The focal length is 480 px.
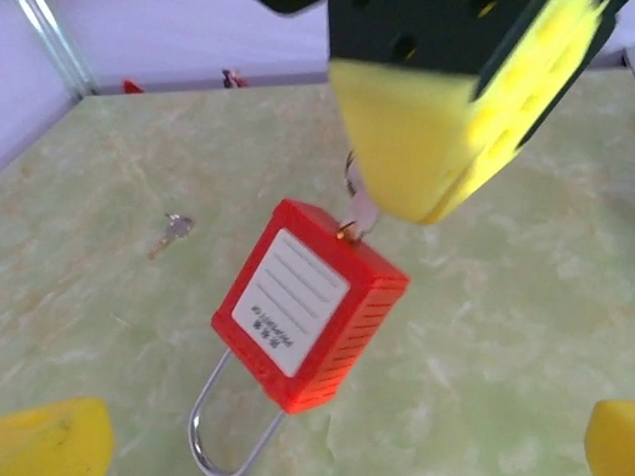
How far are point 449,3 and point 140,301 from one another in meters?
0.350

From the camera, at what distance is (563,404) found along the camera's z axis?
0.255 metres

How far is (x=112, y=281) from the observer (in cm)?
41.0

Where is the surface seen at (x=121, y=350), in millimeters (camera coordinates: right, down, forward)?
(-143, 82, 354)

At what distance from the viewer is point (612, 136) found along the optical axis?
40.7 centimetres

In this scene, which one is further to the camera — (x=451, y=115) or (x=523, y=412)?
(x=523, y=412)

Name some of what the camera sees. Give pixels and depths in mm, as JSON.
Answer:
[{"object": "padlock", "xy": [311, 304], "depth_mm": 121}, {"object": "loose key", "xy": [171, 235], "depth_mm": 438}]

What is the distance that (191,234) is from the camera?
43.3 centimetres

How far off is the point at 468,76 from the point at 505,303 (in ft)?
0.820

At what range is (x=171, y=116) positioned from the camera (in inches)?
24.05

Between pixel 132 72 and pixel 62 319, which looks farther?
pixel 132 72

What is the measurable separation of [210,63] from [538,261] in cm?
52.3

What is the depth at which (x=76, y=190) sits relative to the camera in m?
0.529

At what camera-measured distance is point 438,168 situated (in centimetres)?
10.5

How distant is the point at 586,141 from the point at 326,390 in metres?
0.386

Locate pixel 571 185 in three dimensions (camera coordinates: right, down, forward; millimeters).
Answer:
(204, -42, 375)

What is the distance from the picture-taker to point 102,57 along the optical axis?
2.332 ft

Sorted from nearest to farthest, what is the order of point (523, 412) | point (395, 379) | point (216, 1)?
point (523, 412) → point (395, 379) → point (216, 1)
